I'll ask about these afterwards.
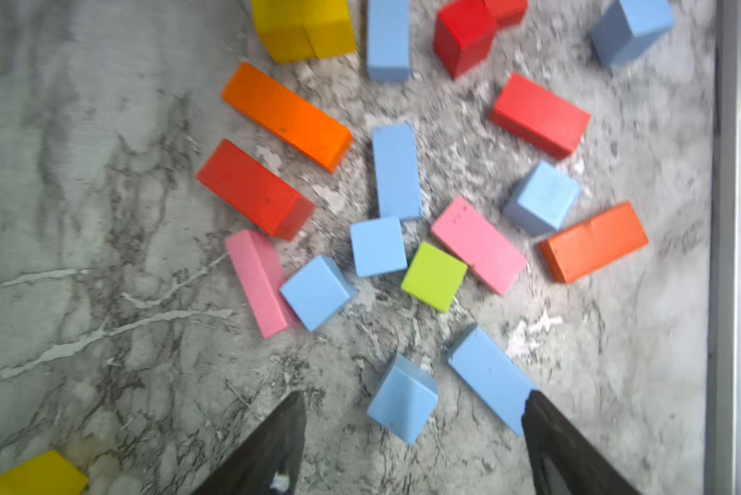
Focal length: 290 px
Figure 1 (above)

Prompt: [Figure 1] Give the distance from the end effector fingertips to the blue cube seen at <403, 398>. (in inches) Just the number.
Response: 2.8

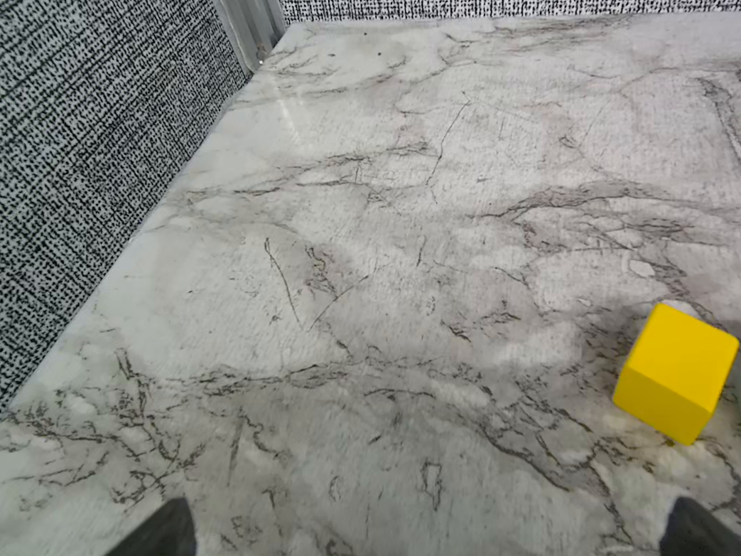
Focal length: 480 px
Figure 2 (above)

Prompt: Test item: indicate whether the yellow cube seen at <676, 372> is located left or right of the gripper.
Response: right

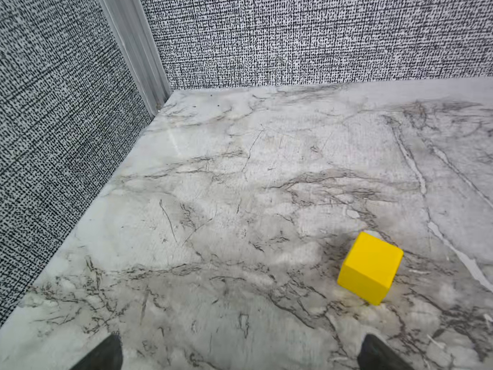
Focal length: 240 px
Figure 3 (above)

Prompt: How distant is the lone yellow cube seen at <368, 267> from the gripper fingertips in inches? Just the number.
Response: 4.1

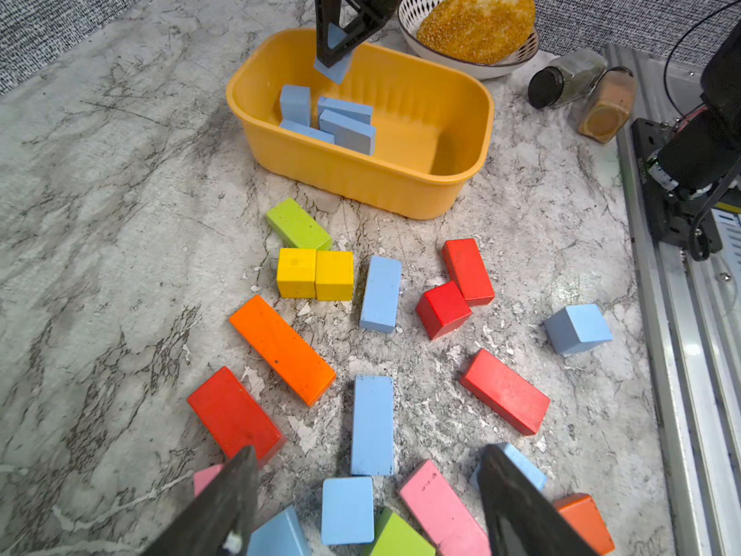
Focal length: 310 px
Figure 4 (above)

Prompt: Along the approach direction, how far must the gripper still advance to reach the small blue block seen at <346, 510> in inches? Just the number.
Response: 1.5

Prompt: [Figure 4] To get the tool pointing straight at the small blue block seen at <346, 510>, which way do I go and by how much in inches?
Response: left by 0.4, down by 3.8

